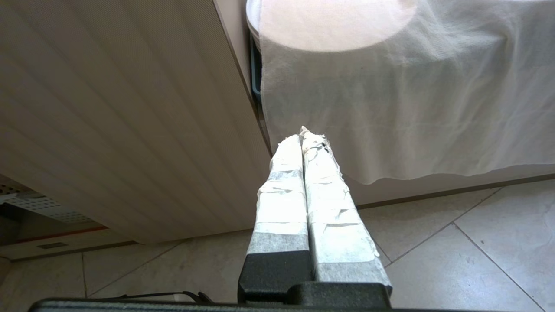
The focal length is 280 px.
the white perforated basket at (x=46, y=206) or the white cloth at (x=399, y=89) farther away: white perforated basket
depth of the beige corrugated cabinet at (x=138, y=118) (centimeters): 35.9
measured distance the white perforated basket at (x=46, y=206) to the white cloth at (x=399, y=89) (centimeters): 81.6
